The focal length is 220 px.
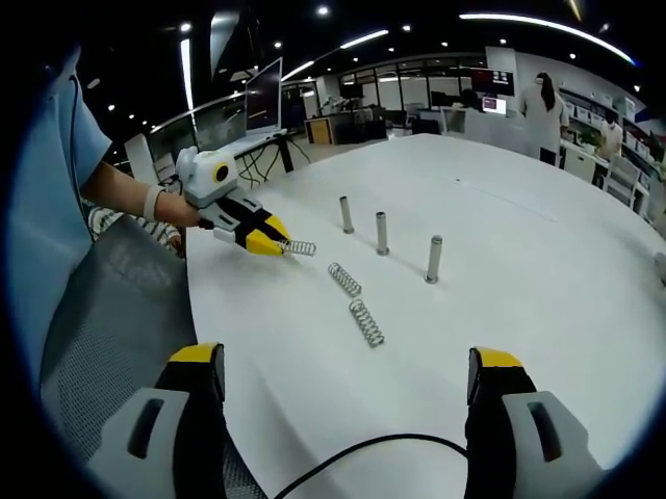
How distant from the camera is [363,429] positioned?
130 millimetres

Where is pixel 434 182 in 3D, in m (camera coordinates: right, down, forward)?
(0.212, -0.165, 0.458)

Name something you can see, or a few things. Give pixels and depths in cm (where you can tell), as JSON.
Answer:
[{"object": "white bench", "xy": [541, 239]}, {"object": "small coiled metal spring", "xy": [300, 248], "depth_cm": 26.6}]

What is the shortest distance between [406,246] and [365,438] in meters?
0.24

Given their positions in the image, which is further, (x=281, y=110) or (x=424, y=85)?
(x=424, y=85)

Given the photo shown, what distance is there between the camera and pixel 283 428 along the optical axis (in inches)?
5.31

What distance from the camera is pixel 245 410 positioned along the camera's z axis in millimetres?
148

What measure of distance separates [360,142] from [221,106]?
3.91 meters

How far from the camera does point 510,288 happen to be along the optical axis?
203mm

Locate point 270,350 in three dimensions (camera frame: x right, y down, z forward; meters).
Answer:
(-0.073, 0.098, 0.200)

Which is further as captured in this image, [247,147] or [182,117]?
[182,117]

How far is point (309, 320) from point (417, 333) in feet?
0.36

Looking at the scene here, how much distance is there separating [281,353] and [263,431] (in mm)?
82

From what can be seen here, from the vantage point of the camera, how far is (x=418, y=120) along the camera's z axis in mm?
3849

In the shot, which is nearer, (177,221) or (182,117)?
(177,221)

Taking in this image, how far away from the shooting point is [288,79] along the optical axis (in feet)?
14.51

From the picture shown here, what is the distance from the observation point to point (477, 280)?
22.5 centimetres

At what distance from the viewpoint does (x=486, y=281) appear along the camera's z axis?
0.22 meters
